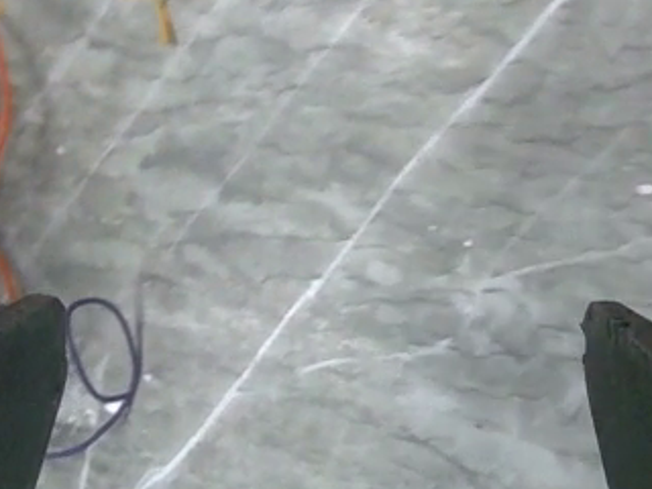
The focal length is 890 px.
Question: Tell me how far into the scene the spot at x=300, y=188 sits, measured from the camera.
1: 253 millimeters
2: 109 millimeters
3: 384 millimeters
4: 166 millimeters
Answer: 1

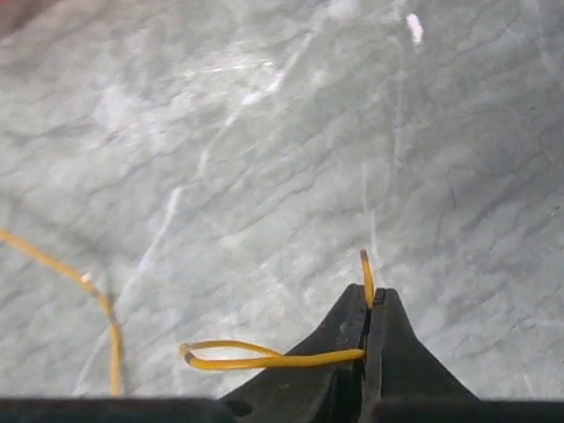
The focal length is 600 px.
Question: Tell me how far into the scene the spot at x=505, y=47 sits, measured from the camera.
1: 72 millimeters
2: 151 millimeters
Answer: 2

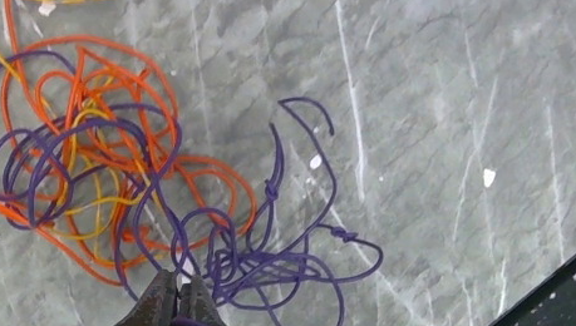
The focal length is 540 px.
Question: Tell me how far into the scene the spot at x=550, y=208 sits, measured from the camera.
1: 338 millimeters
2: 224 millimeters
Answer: 1

